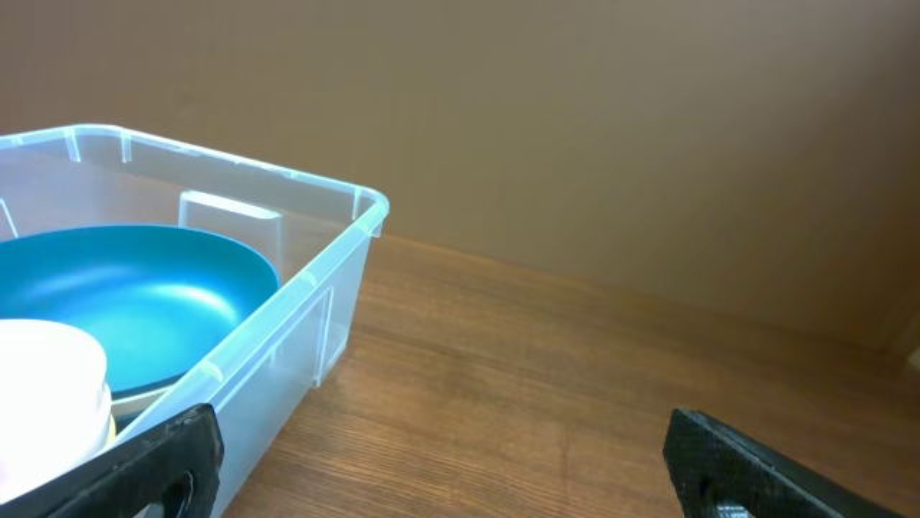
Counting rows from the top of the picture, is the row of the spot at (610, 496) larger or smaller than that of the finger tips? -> Larger.
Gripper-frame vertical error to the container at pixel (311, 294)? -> Down: 4.8 centimetres.
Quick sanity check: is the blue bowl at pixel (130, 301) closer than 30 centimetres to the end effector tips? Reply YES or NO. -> NO.
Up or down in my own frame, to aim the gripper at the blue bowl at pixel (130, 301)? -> Down.
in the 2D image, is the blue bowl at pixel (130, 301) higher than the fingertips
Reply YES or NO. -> YES.
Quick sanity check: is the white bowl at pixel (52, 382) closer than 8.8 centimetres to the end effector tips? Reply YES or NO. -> NO.
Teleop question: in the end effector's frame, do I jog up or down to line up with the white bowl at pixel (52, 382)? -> Down.
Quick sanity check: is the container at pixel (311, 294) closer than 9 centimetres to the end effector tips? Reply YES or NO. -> NO.
